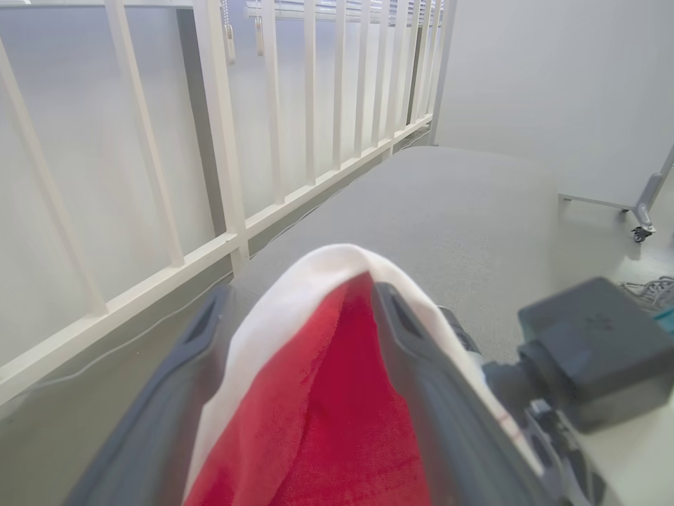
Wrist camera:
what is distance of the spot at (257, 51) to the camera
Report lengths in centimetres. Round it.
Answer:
91
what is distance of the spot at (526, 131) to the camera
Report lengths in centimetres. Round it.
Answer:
171
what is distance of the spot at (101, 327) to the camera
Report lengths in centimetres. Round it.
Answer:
66
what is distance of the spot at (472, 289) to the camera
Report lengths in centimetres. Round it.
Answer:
61
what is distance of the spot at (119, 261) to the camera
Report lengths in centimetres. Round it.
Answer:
73
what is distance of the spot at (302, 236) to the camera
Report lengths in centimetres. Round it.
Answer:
75
